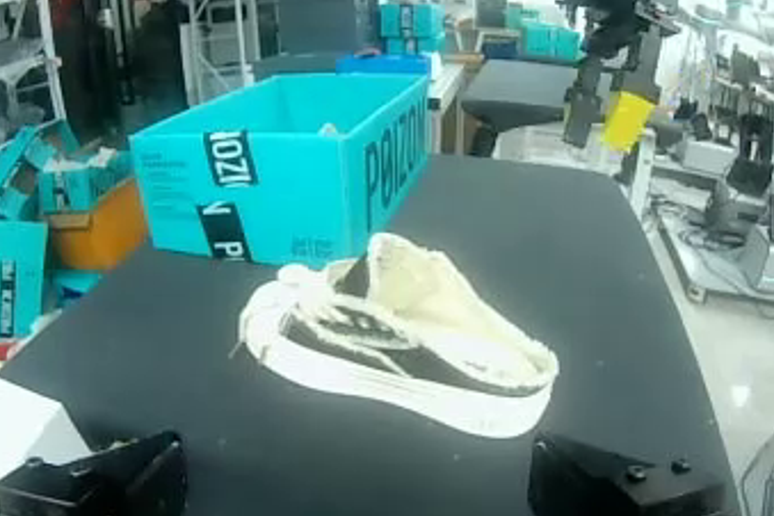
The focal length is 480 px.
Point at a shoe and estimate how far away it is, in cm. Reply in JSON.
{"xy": [389, 325], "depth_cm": 30.6}
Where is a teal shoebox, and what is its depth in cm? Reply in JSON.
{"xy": [7, 250], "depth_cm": 118.5}
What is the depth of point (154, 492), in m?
0.09
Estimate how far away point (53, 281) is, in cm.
144.3
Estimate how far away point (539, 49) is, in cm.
234.4
